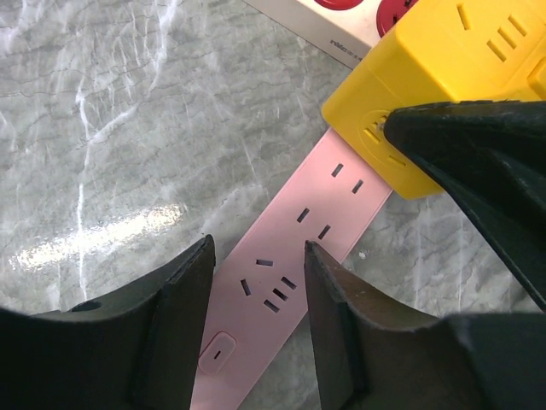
**How much lateral travel brings the tool tip in line with the pink power strip at (333, 196)? In centimetres, please.**
right by 3.4 cm

**Say the depth of the yellow plug at (454, 50). In centimetres, please.**
approx. 9.9 cm

**Are the gripper and the yellow plug at (454, 50) aligned to within 4.2 cm? Reply YES or NO.**
NO

**Forward gap along the approach axis between gripper tips and the pink power strip at (333, 196)? In centimetres, please.**
approx. 2.1 cm

